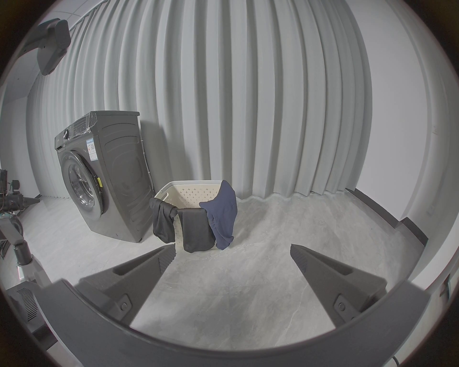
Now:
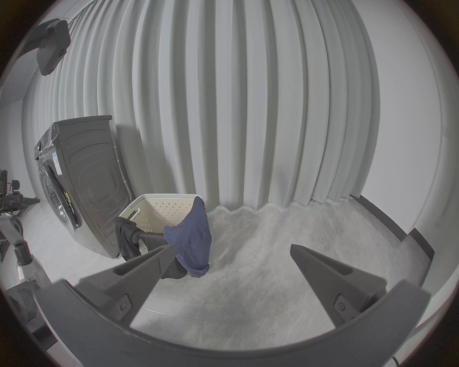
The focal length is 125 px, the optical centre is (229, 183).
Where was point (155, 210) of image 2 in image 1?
[180, 195]
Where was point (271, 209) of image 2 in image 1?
[276, 199]
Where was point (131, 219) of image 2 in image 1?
[164, 201]
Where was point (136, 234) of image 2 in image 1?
[174, 210]
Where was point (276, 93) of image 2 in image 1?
[281, 99]
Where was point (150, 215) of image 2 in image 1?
[176, 200]
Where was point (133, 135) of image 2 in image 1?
[156, 131]
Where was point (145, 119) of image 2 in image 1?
[170, 117]
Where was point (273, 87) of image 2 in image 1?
[279, 95]
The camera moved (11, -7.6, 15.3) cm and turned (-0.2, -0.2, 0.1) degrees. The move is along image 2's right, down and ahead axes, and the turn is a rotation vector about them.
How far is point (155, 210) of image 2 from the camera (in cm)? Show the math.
In image 1: (180, 195)
Lens distortion: too large to triangulate
Estimated depth ≈ 65.9 cm
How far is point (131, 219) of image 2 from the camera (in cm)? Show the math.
In image 1: (164, 201)
Lens distortion: too large to triangulate
Estimated depth ≈ 51.2 cm
